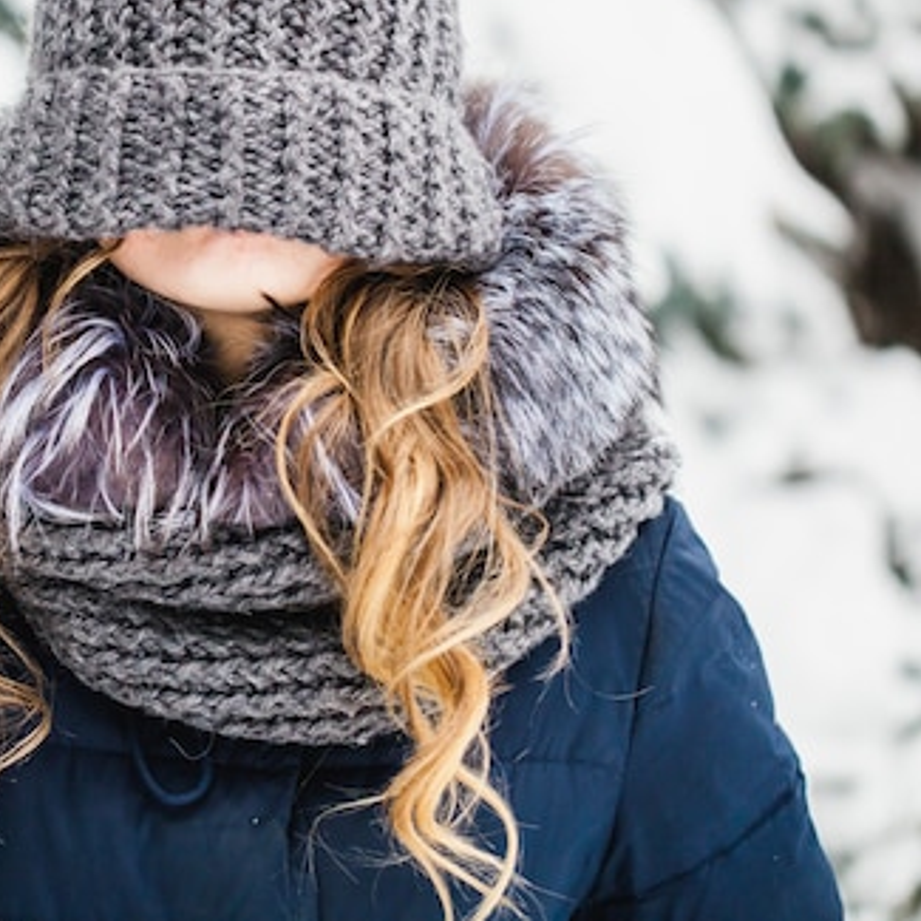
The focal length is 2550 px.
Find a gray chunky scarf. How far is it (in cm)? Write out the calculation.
Position in the image: (213, 511)
Edges: (4, 568), (650, 347)
Size in pixels = sqrt((650 - 4)^2 + (568 - 347)^2) = 683 px
Actual size ≈ 33.2 cm
Distance = focal length * actual size / size in pixels = 2550 * 33.2 / 683 = 124.0 cm
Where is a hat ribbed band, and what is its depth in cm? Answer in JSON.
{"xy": [239, 165], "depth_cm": 116.4}
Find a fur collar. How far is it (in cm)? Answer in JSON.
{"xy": [522, 290], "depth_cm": 125.1}
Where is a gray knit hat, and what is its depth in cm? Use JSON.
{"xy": [245, 46], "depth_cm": 118.3}
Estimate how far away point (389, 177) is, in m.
1.183
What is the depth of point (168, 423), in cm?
125.3
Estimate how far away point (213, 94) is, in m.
1.173
